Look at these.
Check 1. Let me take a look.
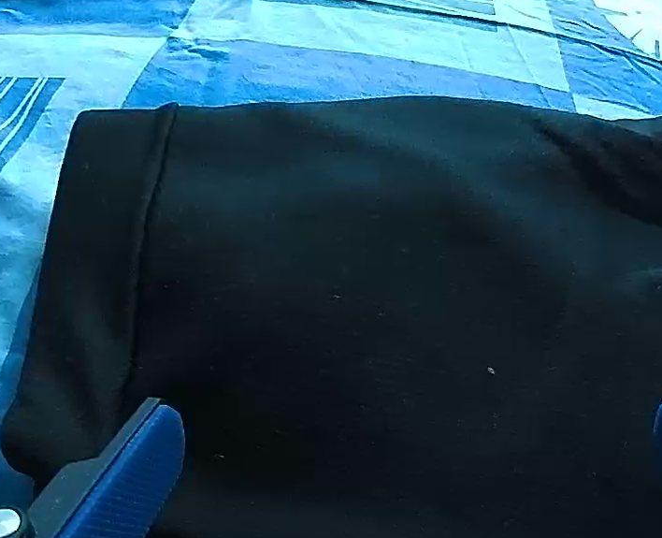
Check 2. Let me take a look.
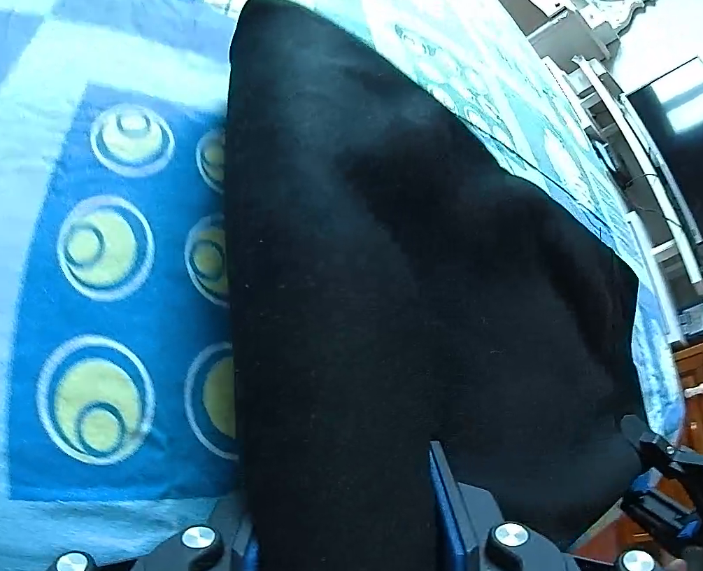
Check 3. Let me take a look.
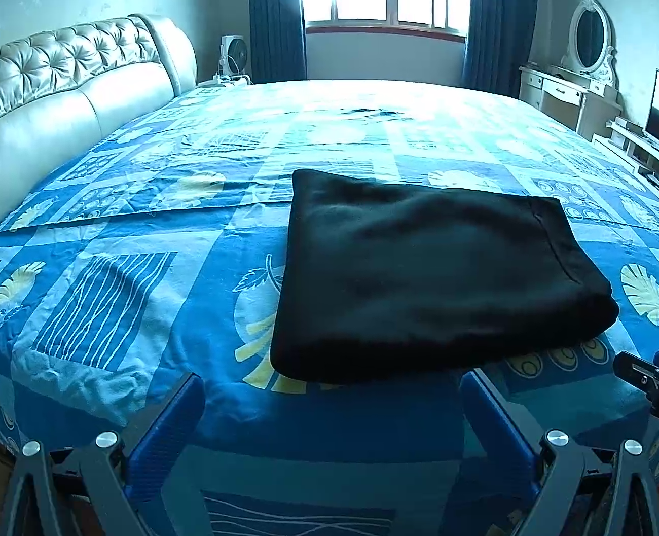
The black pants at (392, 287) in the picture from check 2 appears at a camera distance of 12.8 cm.
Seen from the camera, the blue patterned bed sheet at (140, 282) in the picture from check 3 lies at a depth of 28.2 cm.
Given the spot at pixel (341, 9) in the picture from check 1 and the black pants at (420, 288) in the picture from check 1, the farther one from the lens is the spot at pixel (341, 9) in the picture from check 1.
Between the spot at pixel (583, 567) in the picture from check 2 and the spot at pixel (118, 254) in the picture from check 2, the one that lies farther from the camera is the spot at pixel (118, 254) in the picture from check 2.
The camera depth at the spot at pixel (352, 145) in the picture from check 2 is 15.4 cm.
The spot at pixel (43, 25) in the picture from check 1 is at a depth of 29.3 cm.
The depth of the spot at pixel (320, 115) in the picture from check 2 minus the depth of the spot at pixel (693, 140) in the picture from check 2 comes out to -118.6 cm.
